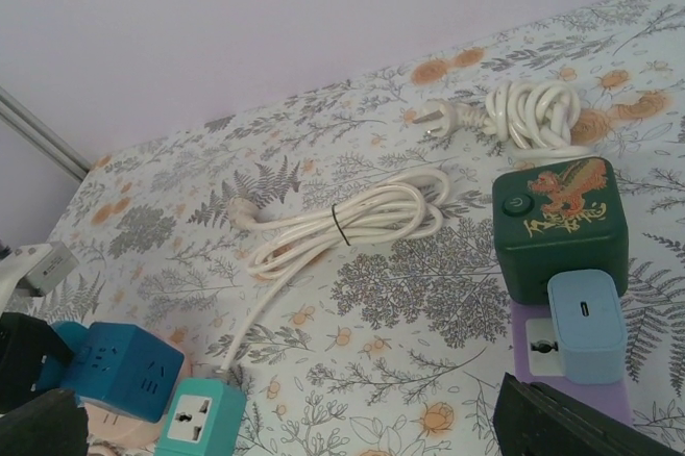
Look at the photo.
If someone viewed this photo upside down, would the green cube near 560,221 look lower than the blue plastic cube socket near 585,302 to them? Answer: yes
If the green cube near 560,221 were pushed directly away from the centre of the photo, which way would it move in the image, right or left? Answer: right
Would nudging the camera leftward bring the green cube near 560,221 closer to the middle of the view? Answer: no
Suppose a hand presses on the camera-view right side of the blue plastic cube socket near 585,302 and shoves it sideways; will the blue plastic cube socket near 585,302 go toward the gripper or away from the gripper? Answer: toward the gripper
